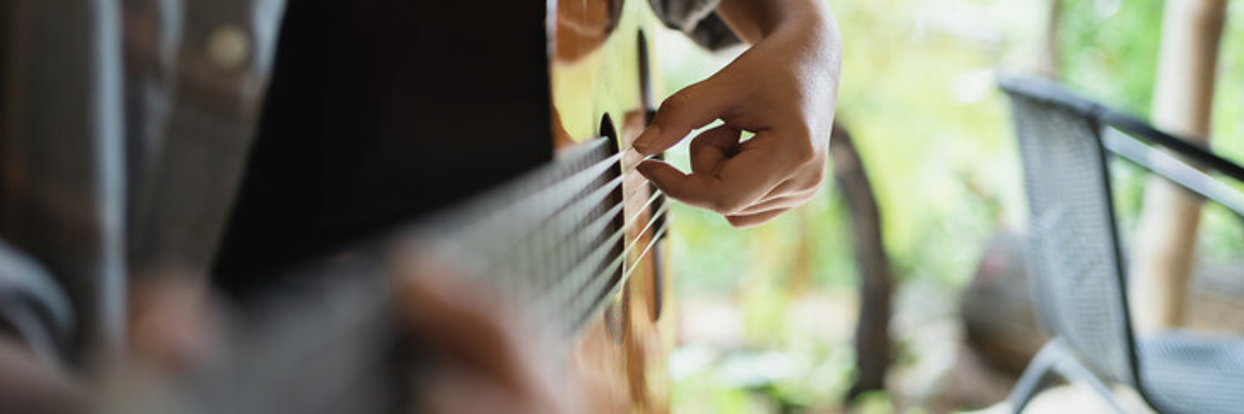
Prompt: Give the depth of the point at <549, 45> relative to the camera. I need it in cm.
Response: 93.2 centimeters

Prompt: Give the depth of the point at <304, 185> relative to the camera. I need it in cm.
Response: 82.8 centimeters

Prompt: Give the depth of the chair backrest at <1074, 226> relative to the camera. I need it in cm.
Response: 180.6 centimeters

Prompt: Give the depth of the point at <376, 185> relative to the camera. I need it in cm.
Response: 86.9 centimeters

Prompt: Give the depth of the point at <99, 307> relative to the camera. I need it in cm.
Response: 67.2 centimeters

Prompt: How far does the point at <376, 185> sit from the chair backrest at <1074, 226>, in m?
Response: 1.231 meters

